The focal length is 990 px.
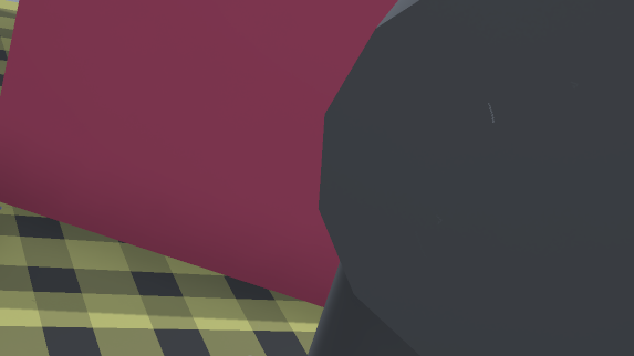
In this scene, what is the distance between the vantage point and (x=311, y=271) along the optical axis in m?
0.467

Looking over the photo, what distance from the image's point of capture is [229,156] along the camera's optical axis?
0.452 m

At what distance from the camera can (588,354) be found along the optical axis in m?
0.221

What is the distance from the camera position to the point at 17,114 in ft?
1.506

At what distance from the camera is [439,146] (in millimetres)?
212

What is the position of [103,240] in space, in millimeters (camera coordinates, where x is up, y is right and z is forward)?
(-29, -100, 471)

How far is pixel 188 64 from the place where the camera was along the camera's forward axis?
43.9cm

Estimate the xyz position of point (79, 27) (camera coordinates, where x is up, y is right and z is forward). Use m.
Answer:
(0.066, -0.104, 0.440)

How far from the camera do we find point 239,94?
1.447 ft

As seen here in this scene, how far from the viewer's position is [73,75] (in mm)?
449

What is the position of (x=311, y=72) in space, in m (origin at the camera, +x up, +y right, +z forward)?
(0.046, -0.002, 0.433)

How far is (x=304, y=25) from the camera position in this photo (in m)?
0.426
